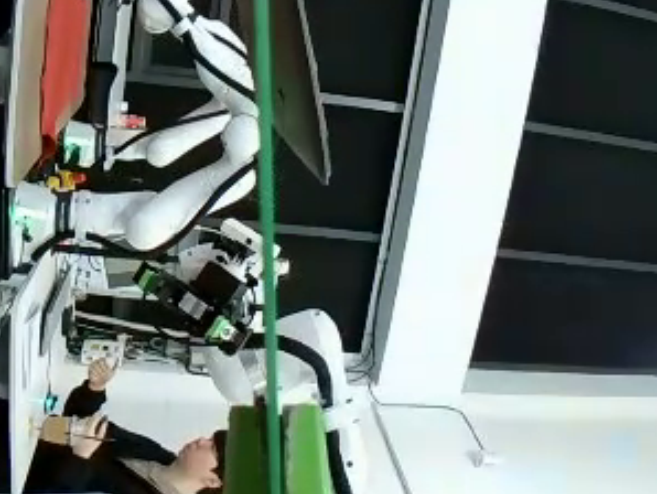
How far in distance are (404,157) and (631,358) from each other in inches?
96.96

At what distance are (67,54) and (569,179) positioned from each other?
372.4cm

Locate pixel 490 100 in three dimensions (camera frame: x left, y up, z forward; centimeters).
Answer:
(-96.5, 86.4, 462.1)

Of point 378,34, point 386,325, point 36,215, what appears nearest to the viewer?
point 36,215

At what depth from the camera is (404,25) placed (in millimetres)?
4619

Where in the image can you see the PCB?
(272, 122)

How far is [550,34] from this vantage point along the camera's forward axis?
471.0 centimetres

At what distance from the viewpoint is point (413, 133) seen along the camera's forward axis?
4.79m

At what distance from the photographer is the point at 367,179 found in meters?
4.99

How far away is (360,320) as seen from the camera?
5391 mm

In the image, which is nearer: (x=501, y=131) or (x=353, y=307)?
(x=501, y=131)

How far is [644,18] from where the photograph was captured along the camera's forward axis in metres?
4.74

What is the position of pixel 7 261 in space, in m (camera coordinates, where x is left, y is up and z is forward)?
(0.768, -0.036, 1.813)

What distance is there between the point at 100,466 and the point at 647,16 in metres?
4.25

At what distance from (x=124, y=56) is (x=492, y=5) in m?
2.11

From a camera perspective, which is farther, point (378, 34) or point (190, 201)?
point (378, 34)

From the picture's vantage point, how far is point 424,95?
464.7cm

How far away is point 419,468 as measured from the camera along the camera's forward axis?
15.210 feet
